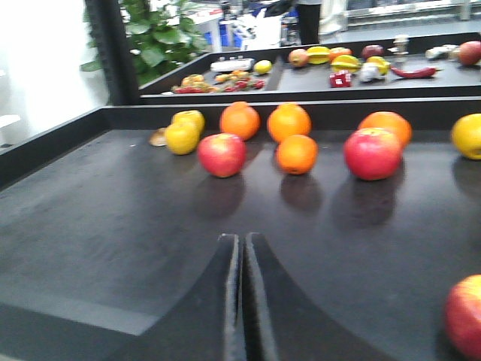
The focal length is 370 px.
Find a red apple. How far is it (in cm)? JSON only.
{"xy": [221, 152], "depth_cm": 72.1}
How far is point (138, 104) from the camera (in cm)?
119.5
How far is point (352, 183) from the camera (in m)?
0.678
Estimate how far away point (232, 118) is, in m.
0.903
